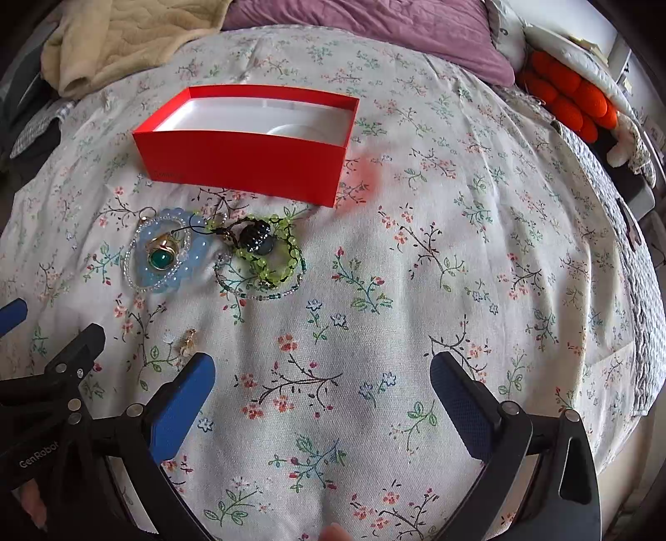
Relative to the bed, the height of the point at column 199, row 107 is 4.0 centimetres.
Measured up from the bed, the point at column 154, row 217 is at 0.0 centimetres.
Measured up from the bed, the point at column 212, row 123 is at 3.6 centimetres.
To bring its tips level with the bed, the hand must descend 1.9 centimetres.
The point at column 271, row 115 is 3.6 centimetres above the bed.
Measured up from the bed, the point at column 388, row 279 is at 0.0 centimetres.
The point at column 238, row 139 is 5.2 centimetres above the bed.
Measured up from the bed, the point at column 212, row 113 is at 3.7 centimetres.
